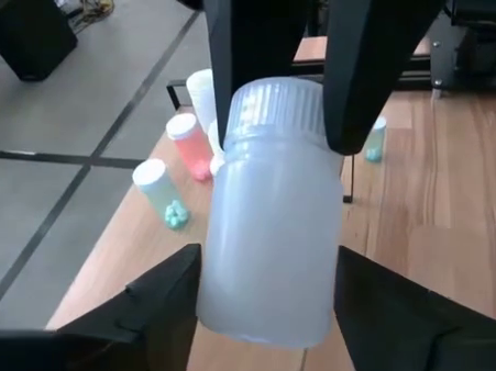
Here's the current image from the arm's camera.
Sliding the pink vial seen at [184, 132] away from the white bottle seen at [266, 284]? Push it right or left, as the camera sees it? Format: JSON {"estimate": "left"}
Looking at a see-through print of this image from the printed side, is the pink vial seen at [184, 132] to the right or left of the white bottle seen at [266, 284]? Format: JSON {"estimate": "left"}
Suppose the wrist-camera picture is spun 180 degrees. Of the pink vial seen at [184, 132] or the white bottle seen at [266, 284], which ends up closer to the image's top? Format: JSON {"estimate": "the white bottle"}
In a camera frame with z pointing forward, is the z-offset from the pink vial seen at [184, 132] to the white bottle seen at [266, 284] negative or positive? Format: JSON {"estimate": "negative"}
